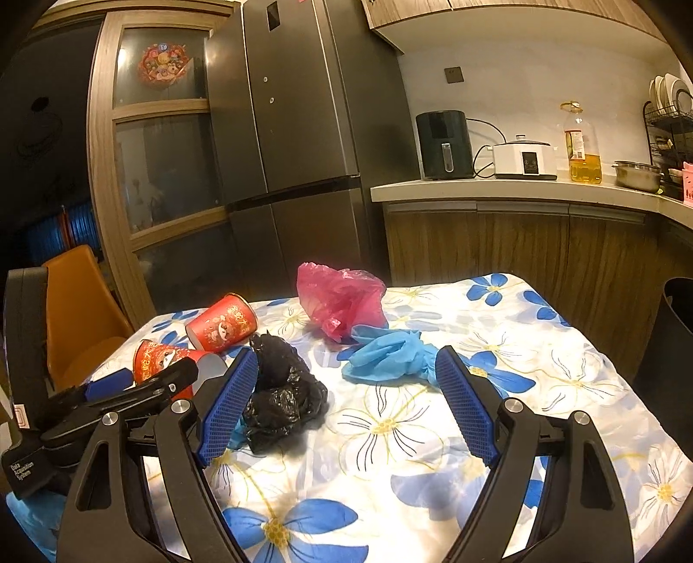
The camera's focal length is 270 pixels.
Query: Estimate the camera's range to the surface at (403, 272). (in centimetres)
Result: 93.3 cm
Query: Depth reading at the surface at (158, 300) in centimetres?
Result: 97.9 cm
Query: depth of the surface at (355, 71)
(in centimetres)
Result: 72.9 cm
Query: how far away is the surface at (510, 413) from the camera in this shot
(in centimetres)
Result: 6.5 cm
